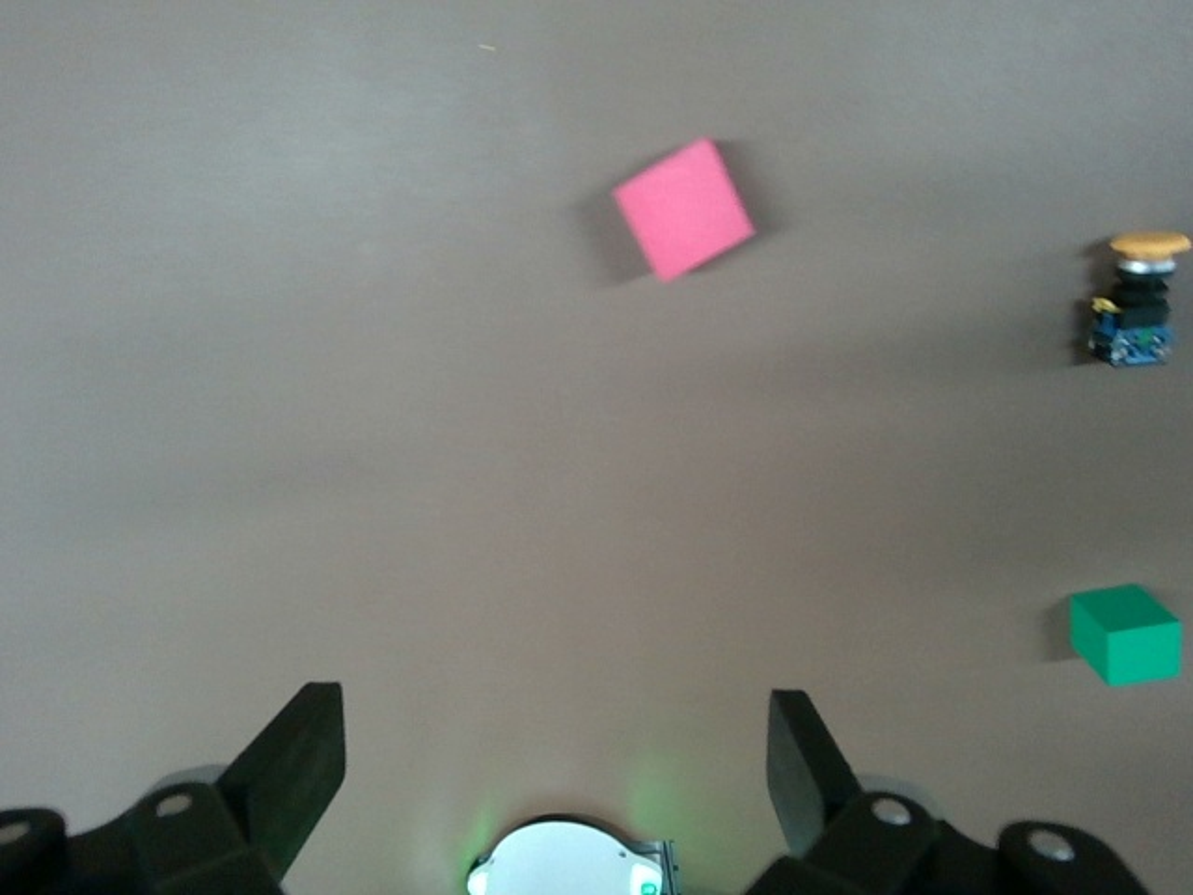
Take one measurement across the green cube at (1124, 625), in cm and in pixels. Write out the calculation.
True size: about 7.1 cm
Endpoints: (1118, 586), (1134, 683)
Apparent size = sqrt((1134 - 1118)^2 + (683 - 586)^2) = 98 px
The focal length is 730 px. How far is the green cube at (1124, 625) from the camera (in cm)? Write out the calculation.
Distance from the camera = focal length * true size / apparent size = 730 * 7.1 / 98 = 52.9 cm
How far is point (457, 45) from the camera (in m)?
0.437
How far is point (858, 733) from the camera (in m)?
0.620
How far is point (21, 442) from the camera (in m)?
0.558
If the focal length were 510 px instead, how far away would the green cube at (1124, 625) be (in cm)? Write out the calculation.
Distance from the camera = focal length * true size / apparent size = 510 * 7.1 / 98 = 36.9 cm
